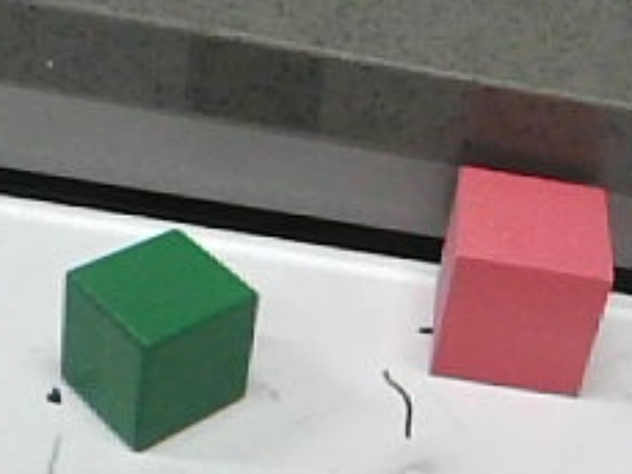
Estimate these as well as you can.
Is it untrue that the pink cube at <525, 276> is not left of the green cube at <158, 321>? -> no
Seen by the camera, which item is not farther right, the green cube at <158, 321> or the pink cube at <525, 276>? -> the green cube
